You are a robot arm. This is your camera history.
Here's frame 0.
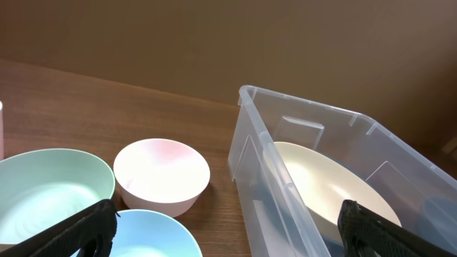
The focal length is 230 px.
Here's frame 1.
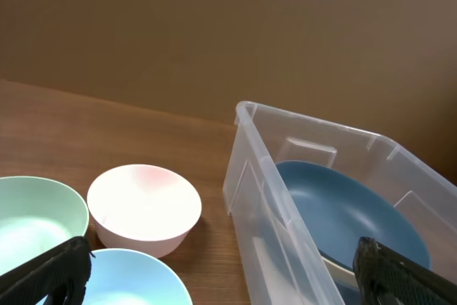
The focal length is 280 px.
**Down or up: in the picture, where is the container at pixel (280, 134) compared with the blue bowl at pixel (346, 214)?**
up

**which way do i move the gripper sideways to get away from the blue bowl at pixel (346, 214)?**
left

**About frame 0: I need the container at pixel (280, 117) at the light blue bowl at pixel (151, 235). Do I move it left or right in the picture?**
left

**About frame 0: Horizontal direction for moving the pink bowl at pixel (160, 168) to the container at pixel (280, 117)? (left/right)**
right

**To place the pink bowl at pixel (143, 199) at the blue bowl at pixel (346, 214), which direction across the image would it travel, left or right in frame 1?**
right

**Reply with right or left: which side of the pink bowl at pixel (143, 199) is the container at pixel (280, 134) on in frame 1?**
right

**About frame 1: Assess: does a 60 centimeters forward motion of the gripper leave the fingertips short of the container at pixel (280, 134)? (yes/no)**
No

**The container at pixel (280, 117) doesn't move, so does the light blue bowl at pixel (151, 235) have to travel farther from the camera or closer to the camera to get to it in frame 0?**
farther

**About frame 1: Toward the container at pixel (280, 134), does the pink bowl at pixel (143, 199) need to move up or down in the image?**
up

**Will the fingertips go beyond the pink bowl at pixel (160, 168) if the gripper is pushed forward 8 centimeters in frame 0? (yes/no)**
No

